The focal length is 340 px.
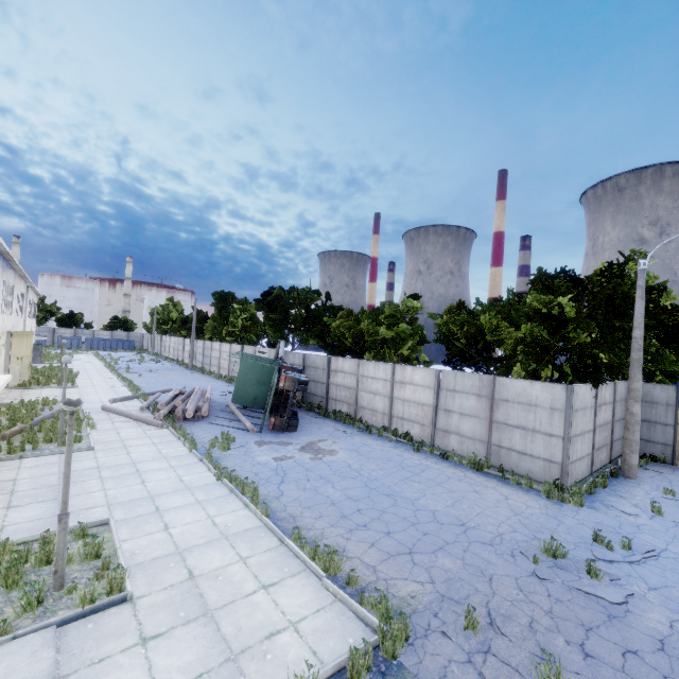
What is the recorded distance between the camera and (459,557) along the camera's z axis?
25.5ft

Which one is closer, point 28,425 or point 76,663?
point 76,663

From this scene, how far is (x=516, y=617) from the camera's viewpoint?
240 inches

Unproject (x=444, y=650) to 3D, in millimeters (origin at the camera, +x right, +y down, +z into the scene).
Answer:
(1640, 4887, 5328)

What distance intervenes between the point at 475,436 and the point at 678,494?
23.1ft

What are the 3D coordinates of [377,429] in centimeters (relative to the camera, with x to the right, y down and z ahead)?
(207, 492, 1862)

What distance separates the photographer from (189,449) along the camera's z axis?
13.6 metres

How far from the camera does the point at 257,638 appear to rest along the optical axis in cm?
532

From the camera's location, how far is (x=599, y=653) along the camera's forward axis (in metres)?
5.49

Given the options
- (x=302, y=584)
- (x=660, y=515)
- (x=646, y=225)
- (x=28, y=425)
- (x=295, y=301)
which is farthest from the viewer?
(x=646, y=225)

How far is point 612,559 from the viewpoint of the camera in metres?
8.04

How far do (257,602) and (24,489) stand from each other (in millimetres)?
8112

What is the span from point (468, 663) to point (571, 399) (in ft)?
31.9

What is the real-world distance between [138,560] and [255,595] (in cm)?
266

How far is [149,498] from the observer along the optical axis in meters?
9.50

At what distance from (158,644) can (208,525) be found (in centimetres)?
328

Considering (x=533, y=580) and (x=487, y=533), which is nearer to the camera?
(x=533, y=580)

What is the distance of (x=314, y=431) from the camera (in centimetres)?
1769

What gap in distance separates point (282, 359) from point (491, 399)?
15123 millimetres

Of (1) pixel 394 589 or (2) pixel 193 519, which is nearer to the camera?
(1) pixel 394 589

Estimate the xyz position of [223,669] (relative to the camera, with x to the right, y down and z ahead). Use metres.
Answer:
(-1.64, 4.66, 4.79)

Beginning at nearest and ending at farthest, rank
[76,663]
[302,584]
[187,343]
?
1. [76,663]
2. [302,584]
3. [187,343]

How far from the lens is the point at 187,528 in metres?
8.14
